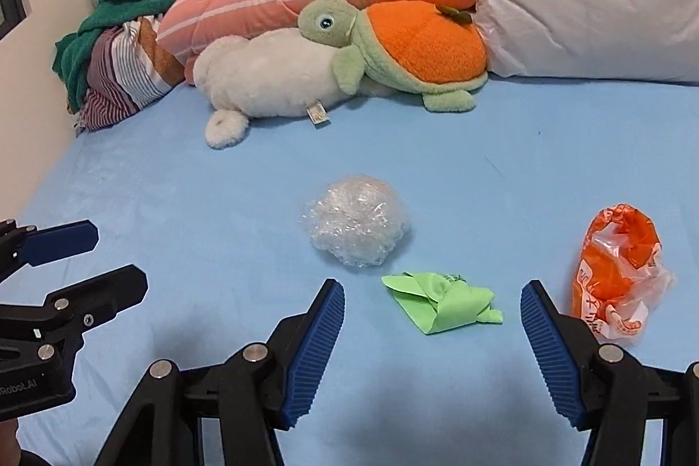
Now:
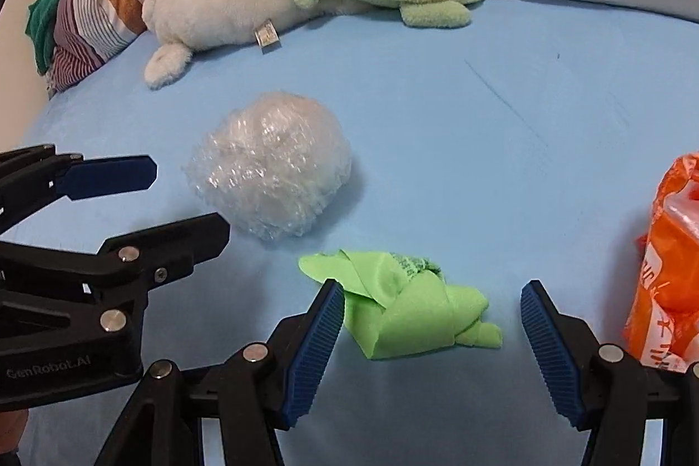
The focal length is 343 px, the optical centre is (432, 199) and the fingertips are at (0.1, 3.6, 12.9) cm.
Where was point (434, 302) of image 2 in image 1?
[464, 297]
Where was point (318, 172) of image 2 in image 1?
[392, 226]
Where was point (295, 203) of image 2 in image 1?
[378, 245]
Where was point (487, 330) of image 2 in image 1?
[494, 312]
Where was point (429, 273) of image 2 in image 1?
[461, 281]
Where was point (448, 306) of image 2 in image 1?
[472, 299]
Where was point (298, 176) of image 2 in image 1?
[382, 229]
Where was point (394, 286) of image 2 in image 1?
[442, 289]
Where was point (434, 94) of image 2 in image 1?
[453, 168]
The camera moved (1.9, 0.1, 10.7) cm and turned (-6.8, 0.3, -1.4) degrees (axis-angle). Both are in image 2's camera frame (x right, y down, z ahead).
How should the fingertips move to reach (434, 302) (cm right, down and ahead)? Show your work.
Same point in image 1: (464, 297)
Lens distortion: small
With the camera's turn undone = (464, 297) rotated by (6.8, -0.3, 1.4) degrees = (460, 255)
Parallax in y = 255 - 302 = -47 px
Pixels from centre = 255 - 199 = 56 px
Depth = (focal length · move down - pixels from centre · move ahead) / parallax = (343 · 0.1 - 56 · 10.7) / (-47) = (34.3 - 599.2) / (-47) = -564.9 / (-47) = 12.0 cm
Right of the camera = (x - centre x) · depth / focal length = (434 - 432) · 12.0 / 343 = 0.1 cm
Down from the camera = (y - centre y) · depth / focal length = (302 - 199) · 12.0 / 343 = 3.6 cm
Offset = (right, down, depth) - fingertips = (0.1, 3.6, 12.0) - (0.1, 3.6, 12.9) = (0.0, 0.0, -0.9) cm
Is that point where the fingertips would close? yes
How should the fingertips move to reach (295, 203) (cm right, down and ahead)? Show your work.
Same point in image 1: (378, 245)
Lens distortion: too large to triangulate
Estimated depth ≈ 14.1 cm
Right of the camera ≈ -6.0 cm
Down from the camera ≈ 0.1 cm
Offset = (right, down, depth) - fingertips = (-6.0, 0.1, 14.1) - (0.1, 3.6, 12.9) = (-6.1, -3.5, 1.2) cm
Is that point where the fingertips would close? no
